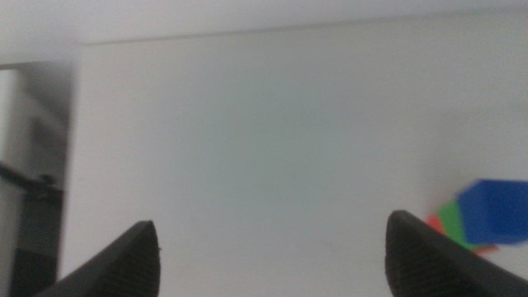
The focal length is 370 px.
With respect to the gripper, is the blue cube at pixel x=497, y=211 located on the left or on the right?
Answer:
right
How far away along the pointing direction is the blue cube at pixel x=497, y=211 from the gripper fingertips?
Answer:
about 7.0 in
